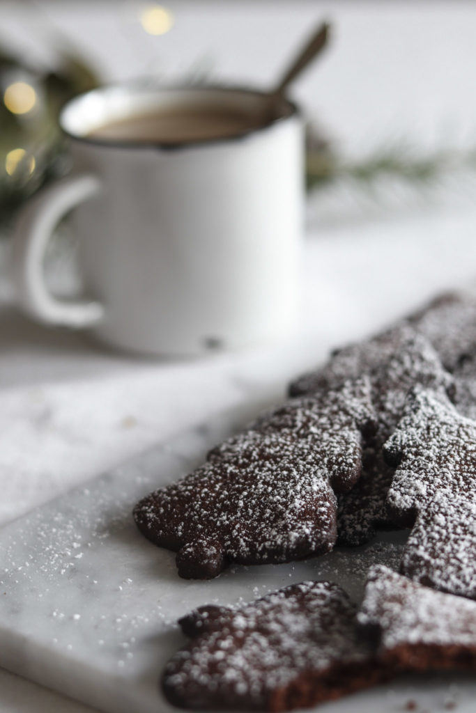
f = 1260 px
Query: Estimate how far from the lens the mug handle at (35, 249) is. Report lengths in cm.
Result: about 43.0 cm
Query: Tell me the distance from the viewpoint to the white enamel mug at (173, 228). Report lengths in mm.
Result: about 426 mm
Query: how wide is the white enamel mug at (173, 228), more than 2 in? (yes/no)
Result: yes
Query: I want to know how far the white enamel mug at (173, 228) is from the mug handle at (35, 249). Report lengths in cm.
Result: about 4.7 cm
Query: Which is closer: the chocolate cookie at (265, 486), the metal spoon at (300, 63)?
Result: the chocolate cookie
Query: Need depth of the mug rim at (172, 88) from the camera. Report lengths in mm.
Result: about 462 mm
